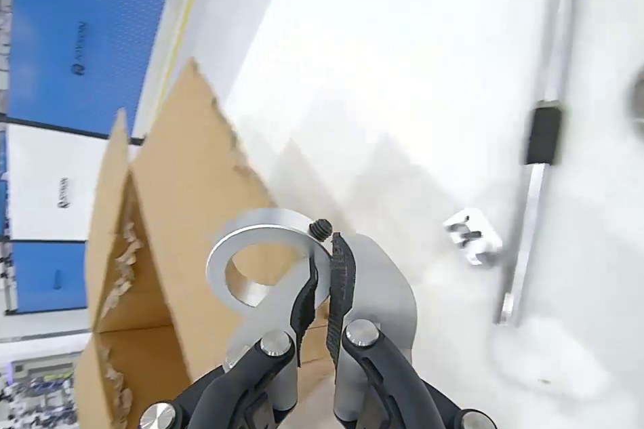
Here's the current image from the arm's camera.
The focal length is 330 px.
Query: Planning a pinch grasp on the small metal block: how wide is it? Roughly is fine.
Result: about 0.03 m
Query: Work out whether the small metal block or the long metal rod is the more distant one.
Result: the small metal block
Query: What would the small metal block measure tip to tip? Roughly is fine.
Result: about 0.04 m
